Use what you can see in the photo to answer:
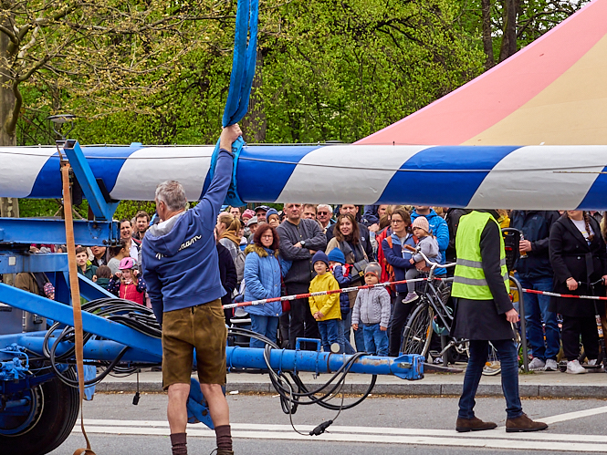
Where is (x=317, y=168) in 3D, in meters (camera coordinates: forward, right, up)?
(7.12, 0.08, 0.36)

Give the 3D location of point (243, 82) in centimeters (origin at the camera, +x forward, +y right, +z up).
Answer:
(689, -35, 85)

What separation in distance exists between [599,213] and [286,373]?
779 centimetres

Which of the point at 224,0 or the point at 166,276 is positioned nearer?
the point at 166,276

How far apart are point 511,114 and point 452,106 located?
2.78 ft

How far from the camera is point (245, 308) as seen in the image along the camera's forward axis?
14.0 m

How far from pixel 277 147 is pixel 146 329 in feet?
4.83

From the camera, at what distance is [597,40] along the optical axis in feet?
48.3

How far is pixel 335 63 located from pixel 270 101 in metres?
1.79

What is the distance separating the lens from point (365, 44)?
93.3ft

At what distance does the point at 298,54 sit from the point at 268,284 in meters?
15.0

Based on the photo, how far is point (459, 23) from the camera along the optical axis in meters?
30.9

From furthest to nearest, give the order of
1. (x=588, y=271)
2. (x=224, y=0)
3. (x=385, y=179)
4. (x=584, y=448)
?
(x=224, y=0), (x=588, y=271), (x=584, y=448), (x=385, y=179)

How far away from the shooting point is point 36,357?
314 inches

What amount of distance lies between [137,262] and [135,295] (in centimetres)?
58

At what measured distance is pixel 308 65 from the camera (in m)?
27.8

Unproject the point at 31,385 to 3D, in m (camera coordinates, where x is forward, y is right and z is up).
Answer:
(8.02, -1.86, -1.08)

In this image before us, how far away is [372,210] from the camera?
664 inches

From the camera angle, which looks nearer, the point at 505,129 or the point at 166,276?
the point at 166,276

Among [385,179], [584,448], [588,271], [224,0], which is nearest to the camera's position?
[385,179]

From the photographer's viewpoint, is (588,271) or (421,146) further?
(588,271)

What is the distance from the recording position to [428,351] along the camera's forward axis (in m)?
13.4

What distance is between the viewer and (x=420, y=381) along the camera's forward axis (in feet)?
41.4
